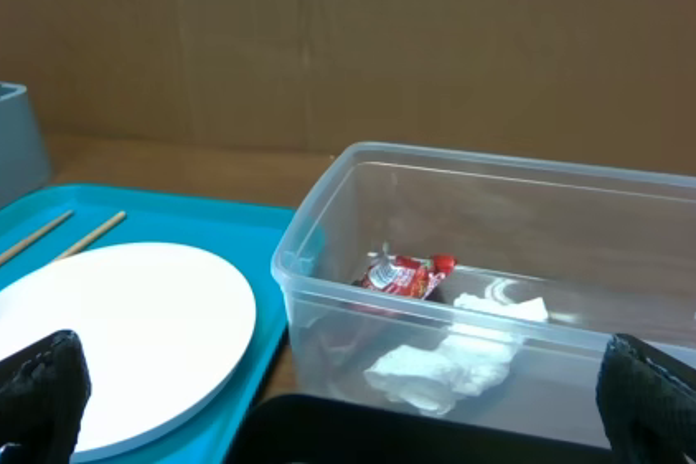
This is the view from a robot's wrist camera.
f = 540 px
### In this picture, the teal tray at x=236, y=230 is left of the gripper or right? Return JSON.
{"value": "left"}

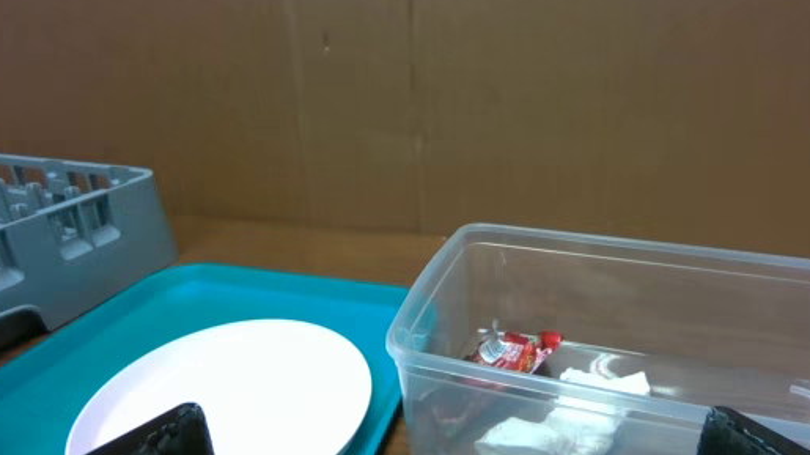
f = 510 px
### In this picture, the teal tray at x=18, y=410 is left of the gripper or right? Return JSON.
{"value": "left"}

